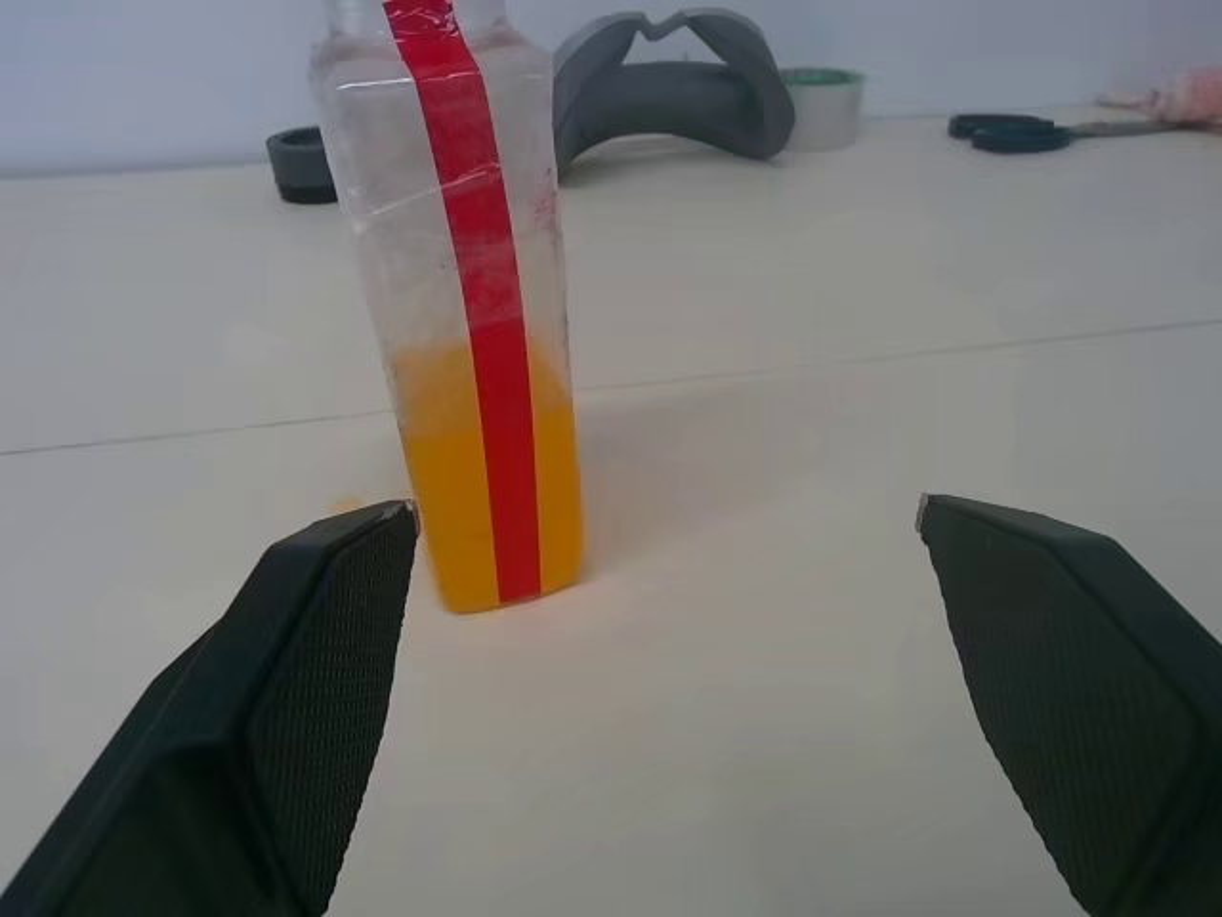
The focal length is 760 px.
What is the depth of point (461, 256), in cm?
15.1
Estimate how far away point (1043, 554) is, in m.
0.075
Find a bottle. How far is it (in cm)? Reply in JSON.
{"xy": [430, 90], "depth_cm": 13.4}
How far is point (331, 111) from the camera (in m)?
0.135
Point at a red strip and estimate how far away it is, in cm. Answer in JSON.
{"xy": [426, 33], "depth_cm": 13.6}
